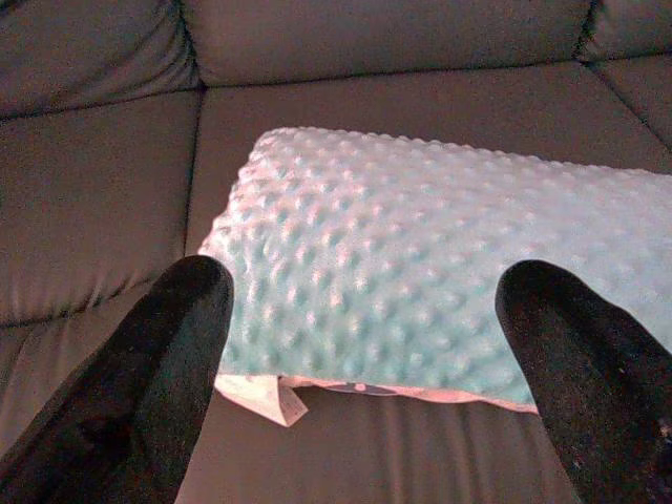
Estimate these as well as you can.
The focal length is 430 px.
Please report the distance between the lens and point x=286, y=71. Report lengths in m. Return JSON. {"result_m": 0.544}
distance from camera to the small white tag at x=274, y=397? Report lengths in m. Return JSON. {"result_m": 0.288}
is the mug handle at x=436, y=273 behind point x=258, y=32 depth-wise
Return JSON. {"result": null}
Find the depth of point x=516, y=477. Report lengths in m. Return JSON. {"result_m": 0.308}
